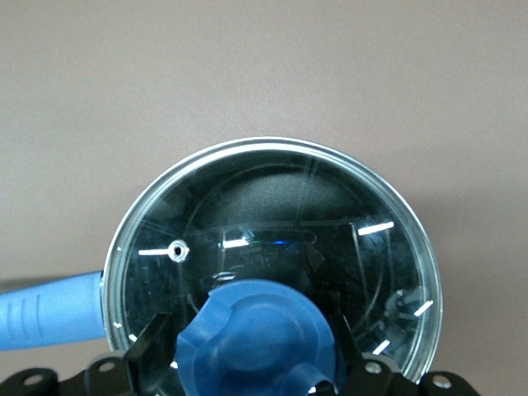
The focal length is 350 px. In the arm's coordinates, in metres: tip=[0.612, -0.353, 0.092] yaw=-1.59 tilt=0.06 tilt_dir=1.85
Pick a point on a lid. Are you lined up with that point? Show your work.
Lid: pixel (285, 211)
Where the gripper would land: (249, 327)
Error right in the picture ≈ 0.016 m
Error up in the picture ≈ 0.050 m
Picture right, in the arm's axes = (cos(yaw), sin(yaw)) = (cos(-1.59), sin(-1.59)) = (-0.019, -1.000)
Picture up, in the arm's axes = (-sin(yaw), cos(yaw)) = (1.000, -0.019)
Move = error right * picture right + error up * picture up = 0.016 * (-0.019, -1.000) + 0.050 * (1.000, -0.019) = (0.050, -0.017) m
Target = tip + move = (0.612, -0.353) + (0.050, -0.017) = (0.662, -0.370) m
Distance to move = sqrt(0.050^2 + (-0.017)^2) = 0.053 m
Lined up (within 0.02 m)? 0.053 >= 0.02, so no
